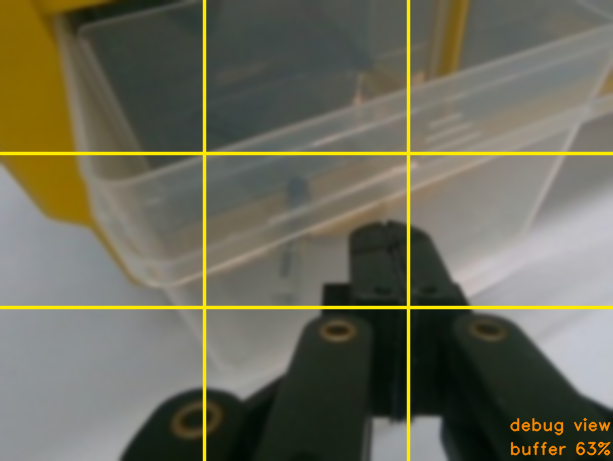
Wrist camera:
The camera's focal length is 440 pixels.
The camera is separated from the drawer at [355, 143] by 8 centimeters.
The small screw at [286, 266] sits 11 centimeters from the camera.
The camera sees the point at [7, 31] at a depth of 9 centimeters.
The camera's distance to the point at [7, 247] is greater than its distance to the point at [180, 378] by 5 centimeters.
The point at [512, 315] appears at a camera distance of 16 centimeters.
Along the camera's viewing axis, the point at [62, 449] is 15 centimeters out.
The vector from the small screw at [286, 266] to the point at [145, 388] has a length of 9 centimeters.
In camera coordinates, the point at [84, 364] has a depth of 17 centimeters.
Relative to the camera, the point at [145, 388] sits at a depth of 16 centimeters.
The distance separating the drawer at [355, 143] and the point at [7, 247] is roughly 19 centimeters.
